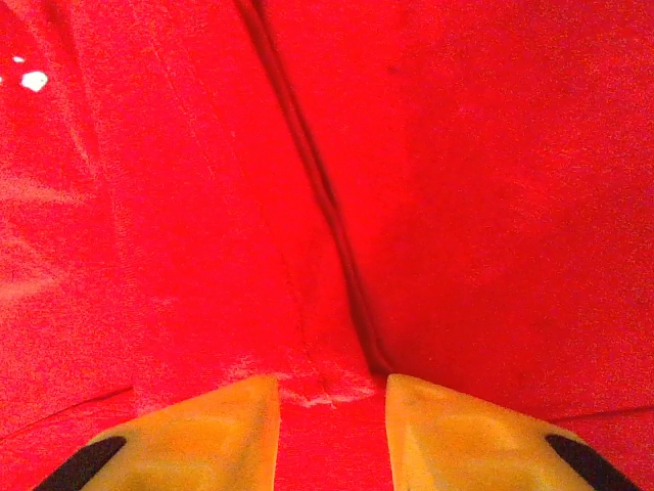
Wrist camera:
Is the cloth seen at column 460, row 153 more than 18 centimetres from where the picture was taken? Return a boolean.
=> false
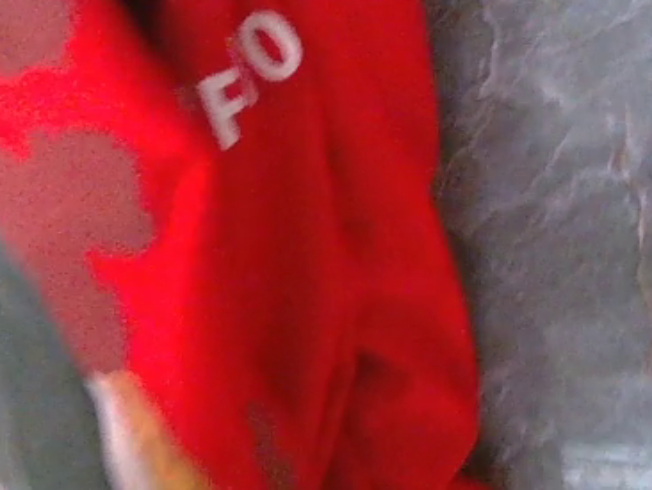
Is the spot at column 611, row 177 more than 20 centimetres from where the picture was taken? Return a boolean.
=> false
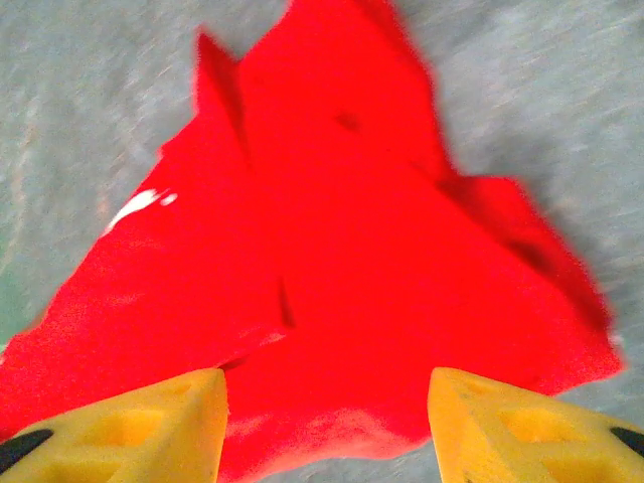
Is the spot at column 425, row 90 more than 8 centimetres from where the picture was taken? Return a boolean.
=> true
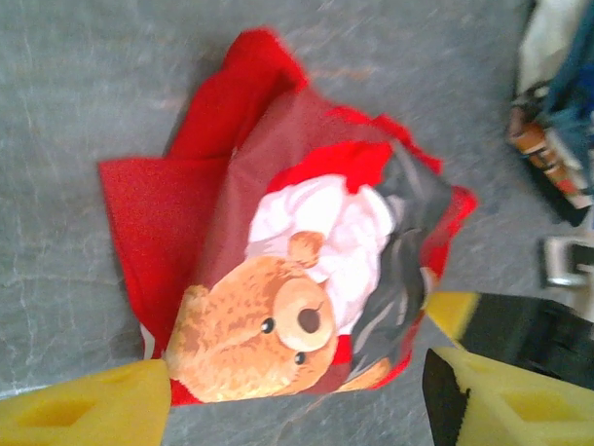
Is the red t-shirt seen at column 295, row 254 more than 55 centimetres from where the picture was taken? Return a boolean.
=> false
